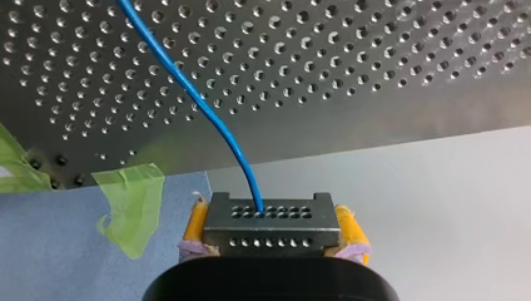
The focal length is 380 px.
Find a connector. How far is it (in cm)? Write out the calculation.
Position in the image: (269, 220)
Edge pixels: (204, 223), (338, 223)
Size in pixels = 338 − 204 = 134 px
Physical size ≈ 4.0 cm
Depth = focal length × physical size / size in pixels = 380 × 4.0 / 134 = 11.3 cm
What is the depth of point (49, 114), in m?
0.333
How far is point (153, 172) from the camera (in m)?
0.383
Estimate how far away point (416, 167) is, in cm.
62.6
